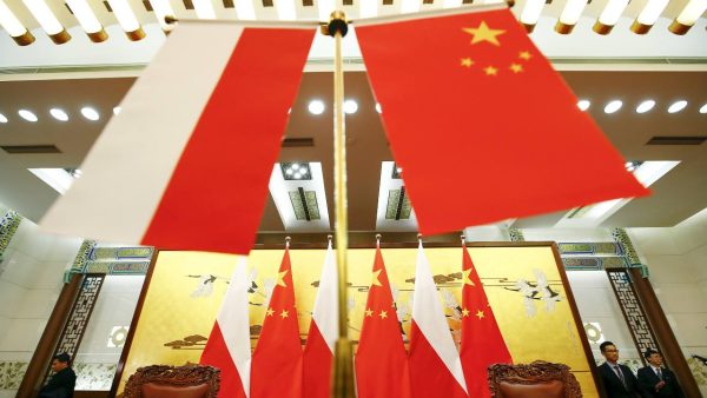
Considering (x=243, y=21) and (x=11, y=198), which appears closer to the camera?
(x=243, y=21)

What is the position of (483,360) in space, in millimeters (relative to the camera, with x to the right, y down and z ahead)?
(1265, 1574, 3527)

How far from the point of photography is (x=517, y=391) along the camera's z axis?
2.66m

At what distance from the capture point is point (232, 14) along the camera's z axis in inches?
108

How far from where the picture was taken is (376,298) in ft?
12.7

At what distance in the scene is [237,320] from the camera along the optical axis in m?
3.73

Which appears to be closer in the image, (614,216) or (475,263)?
(475,263)

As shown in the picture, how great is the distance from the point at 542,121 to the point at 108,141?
1367 millimetres

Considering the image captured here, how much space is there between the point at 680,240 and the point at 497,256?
4.56 meters

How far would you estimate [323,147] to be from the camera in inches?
170

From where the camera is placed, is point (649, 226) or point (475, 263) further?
point (649, 226)

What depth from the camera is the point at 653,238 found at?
6.65 meters

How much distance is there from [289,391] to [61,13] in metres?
3.59

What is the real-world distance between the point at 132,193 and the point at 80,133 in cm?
391

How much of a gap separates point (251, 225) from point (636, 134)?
479cm

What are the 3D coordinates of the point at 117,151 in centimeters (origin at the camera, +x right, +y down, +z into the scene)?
(-71, -14, 109)

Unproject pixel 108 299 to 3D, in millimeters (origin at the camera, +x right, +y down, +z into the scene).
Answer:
(-3955, 1629, 5871)

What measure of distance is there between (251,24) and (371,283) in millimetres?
3133

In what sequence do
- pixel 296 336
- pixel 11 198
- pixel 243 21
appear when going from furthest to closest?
pixel 11 198
pixel 296 336
pixel 243 21

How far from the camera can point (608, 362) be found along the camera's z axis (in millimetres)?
4215

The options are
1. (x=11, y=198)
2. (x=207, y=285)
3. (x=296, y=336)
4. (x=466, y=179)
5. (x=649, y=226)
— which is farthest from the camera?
(x=649, y=226)

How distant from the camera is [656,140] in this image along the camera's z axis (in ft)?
14.1

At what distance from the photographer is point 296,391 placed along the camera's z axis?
3400mm
